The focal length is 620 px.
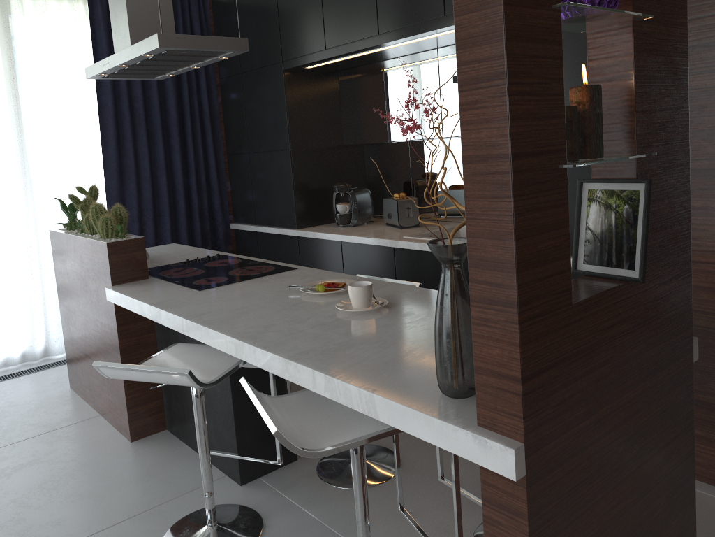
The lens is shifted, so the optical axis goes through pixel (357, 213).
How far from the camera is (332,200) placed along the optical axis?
4.55 m

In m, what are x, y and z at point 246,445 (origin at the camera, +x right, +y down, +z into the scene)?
(-0.45, 0.93, 2.48)

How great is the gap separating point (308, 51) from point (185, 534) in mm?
2854

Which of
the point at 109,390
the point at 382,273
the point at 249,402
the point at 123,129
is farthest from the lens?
the point at 123,129

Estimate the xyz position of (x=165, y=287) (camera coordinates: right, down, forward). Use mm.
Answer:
(-854, 326, 2736)

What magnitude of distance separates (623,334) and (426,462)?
1.46 m

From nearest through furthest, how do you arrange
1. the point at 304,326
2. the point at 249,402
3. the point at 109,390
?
the point at 304,326 → the point at 249,402 → the point at 109,390

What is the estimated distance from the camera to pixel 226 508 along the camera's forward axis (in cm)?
230

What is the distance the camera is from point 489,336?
1.15m

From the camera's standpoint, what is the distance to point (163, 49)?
273cm

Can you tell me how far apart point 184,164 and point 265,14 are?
1.38m

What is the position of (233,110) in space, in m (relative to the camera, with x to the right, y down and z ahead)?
(-0.97, -0.81, 4.83)

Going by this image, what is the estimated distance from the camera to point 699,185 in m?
2.13

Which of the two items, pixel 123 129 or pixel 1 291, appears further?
pixel 123 129

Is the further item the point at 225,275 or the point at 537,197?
the point at 225,275

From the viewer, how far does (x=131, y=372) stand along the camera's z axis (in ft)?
6.18

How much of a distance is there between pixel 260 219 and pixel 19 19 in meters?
2.11

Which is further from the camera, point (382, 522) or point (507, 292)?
point (382, 522)

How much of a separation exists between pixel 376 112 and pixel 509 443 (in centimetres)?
334

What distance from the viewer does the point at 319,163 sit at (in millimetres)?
4461

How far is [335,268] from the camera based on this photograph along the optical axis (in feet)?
13.3

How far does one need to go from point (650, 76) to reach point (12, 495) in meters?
2.79

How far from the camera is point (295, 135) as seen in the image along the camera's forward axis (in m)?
4.31
